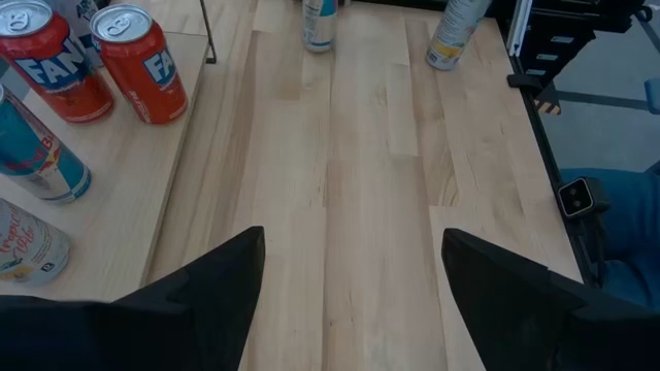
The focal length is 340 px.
Prompt: Tell me the gap between the fingertips and the pale can at x=35, y=245. Use cm. Roughly is fine.
Response: About 31 cm

Prompt: In the image from the wrist camera, what shift lines the gripper up on the silver lid at x=120, y=24 in cm? Roughly is fine.
Response: Left 22 cm, up 10 cm

Prompt: What is the remaining forward travel for the fingers to reach the silver lid at x=120, y=24 in cm? Roughly is fine.
Response: About 26 cm

